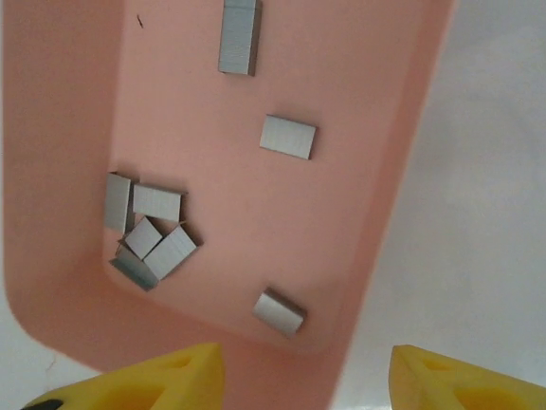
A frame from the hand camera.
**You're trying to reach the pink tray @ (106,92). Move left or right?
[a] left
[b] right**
[a]

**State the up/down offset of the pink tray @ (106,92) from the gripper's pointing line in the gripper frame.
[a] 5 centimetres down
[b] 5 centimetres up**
[b]

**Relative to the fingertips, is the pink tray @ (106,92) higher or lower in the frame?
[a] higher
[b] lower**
[a]

